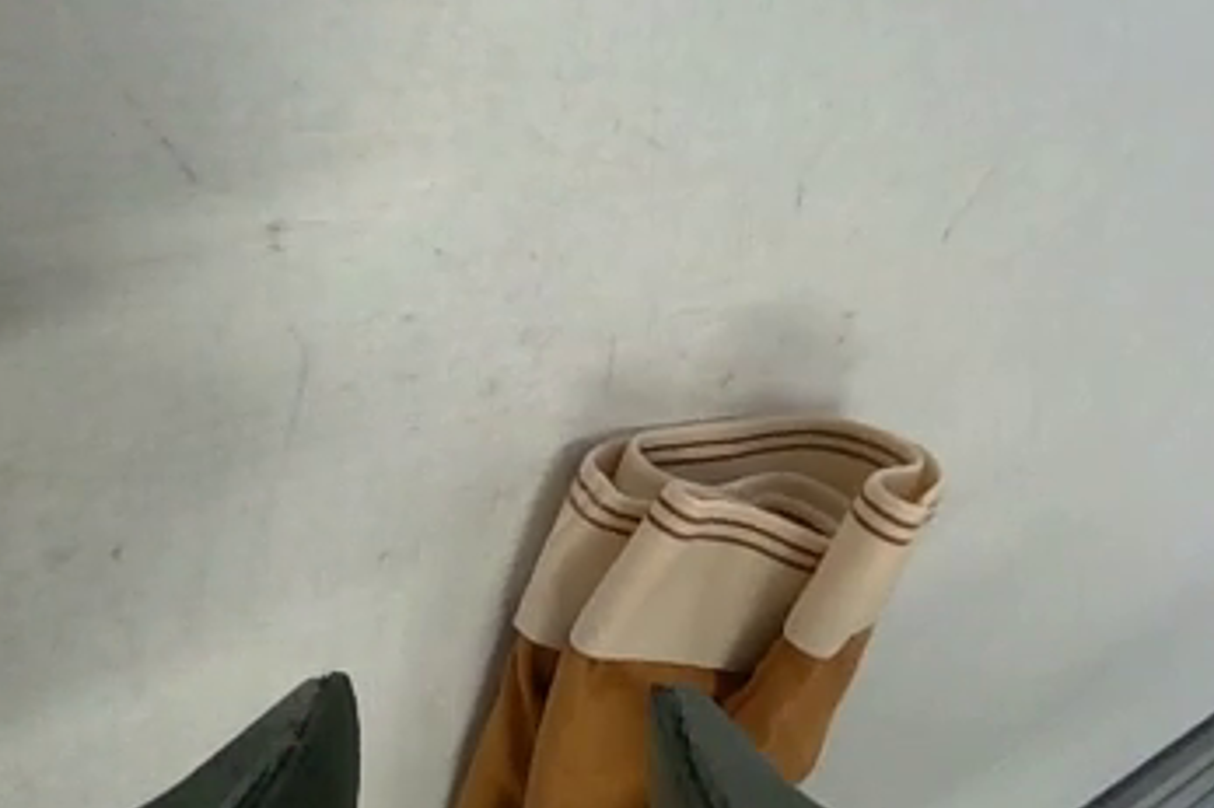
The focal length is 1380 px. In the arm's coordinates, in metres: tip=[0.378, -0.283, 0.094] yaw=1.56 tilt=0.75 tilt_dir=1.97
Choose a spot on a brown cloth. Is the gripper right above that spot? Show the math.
Brown cloth: at (718, 561)
Where the gripper would land: (157, 413)
Error right in the picture ≈ 0.096 m
Error up in the picture ≈ -0.056 m
Picture right, in the arm's axes = (cos(yaw), sin(yaw)) = (cos(1.56), sin(1.56)) = (0.011, 1.000)
Picture up, in the arm's axes = (-sin(yaw), cos(yaw)) = (-1.000, 0.011)
Move = error right · picture right + error up · picture up = 0.096 · (0.011, 1.000) + (-0.056) · (-1.000, 0.011) = (0.057, 0.095) m
Goal = tip + move = (0.378, -0.283) + (0.057, 0.095) = (0.435, -0.188) m
Distance to move = √(0.057² + 0.095²) = 0.111 m
Lined up (within 0.02 m)? 0.111 ≥ 0.02, so no
